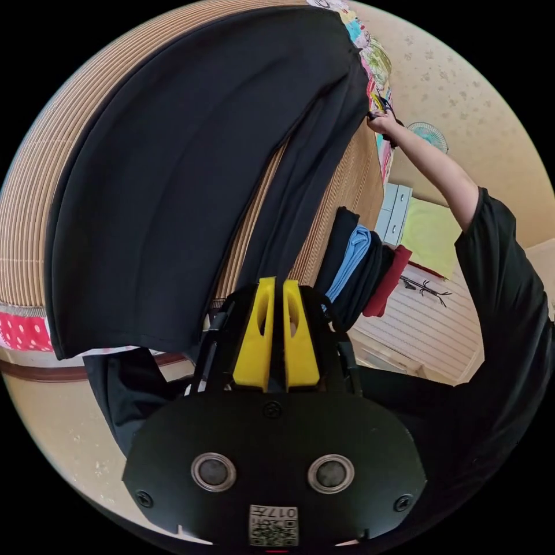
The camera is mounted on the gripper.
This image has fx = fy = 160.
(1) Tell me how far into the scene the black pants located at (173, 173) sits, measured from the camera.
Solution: Roughly 103 mm.
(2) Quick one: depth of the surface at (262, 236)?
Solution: Approximately 219 mm.
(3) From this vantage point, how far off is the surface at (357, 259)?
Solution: Estimated at 412 mm.
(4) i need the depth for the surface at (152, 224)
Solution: The surface at (152, 224) sits about 109 mm away.
